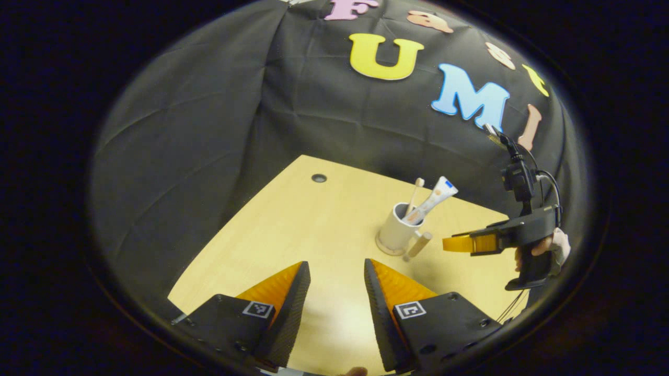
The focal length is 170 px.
Prompt: If you measured from the camera, how much farther would the point at (x=332, y=185) be than the point at (x=358, y=255)? Reply in plain English.
Response: Estimated 22.6 centimetres.

Prompt: If you measured from the camera, how much farther would the point at (x=303, y=96) be than the point at (x=387, y=283)? Reply in plain English.
Response: Estimated 67.0 centimetres.

Prompt: If you measured from the camera, how much farther would the point at (x=212, y=203) be than the point at (x=311, y=250)? Reply in plain English.
Response: Estimated 41.1 centimetres.

Prompt: How far away from the viewer does the point at (x=297, y=260) sit? Reply in plain English.
Response: Roughly 32.8 centimetres from the viewpoint.

